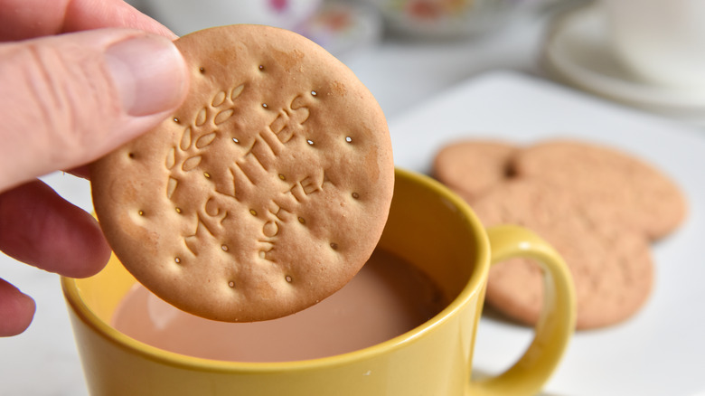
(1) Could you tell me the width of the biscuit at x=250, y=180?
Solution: 6.5 cm
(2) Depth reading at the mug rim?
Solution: 21.8 cm
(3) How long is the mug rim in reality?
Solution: 8.2 cm
